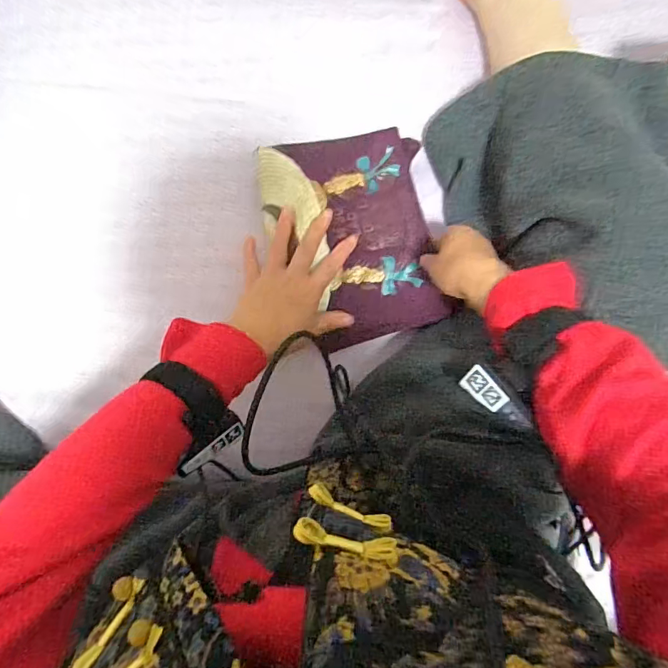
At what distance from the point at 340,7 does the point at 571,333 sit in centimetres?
48.0

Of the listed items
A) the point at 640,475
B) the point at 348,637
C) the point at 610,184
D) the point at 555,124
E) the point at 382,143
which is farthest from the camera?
the point at 382,143

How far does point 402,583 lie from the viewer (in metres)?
0.171

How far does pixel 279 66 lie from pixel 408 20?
166 millimetres

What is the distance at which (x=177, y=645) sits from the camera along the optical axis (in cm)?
18.6

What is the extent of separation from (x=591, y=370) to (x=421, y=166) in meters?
0.322

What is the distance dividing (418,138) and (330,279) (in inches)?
8.13

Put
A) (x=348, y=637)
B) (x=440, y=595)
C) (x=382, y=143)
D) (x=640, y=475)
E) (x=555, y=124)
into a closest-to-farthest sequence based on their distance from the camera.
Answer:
(x=348, y=637) → (x=440, y=595) → (x=640, y=475) → (x=555, y=124) → (x=382, y=143)

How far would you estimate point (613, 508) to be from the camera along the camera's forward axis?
0.875ft

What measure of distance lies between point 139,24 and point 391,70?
11.72 inches

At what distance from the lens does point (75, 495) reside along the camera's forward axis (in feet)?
0.965

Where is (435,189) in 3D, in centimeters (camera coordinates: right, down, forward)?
(11.6, -16.5, 52.1)

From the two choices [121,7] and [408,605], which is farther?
[121,7]

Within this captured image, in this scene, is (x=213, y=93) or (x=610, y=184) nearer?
(x=610, y=184)

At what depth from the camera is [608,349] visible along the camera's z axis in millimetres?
299

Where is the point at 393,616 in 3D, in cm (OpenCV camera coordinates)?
(2.0, 9.7, 15.8)

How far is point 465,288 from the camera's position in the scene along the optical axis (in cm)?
38.8

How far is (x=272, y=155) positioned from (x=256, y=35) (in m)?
0.182

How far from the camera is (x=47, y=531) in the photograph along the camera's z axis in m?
0.274

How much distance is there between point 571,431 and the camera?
11.80 inches

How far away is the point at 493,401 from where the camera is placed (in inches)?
14.26

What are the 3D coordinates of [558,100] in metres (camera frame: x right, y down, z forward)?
(0.209, -0.218, 0.428)

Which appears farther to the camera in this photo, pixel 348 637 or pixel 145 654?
pixel 145 654
